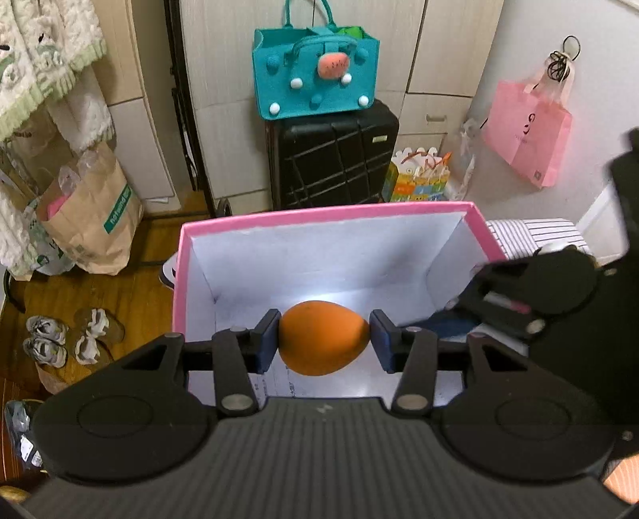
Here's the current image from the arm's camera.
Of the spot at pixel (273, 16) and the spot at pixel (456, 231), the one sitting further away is the spot at pixel (273, 16).
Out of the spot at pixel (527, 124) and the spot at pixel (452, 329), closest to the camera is the spot at pixel (452, 329).
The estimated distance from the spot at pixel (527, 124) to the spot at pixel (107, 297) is 153 centimetres.
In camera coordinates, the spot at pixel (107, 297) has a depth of 87 centimetres.
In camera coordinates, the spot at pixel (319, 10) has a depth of 59 centimetres.
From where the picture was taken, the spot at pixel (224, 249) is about 18 centimetres away.
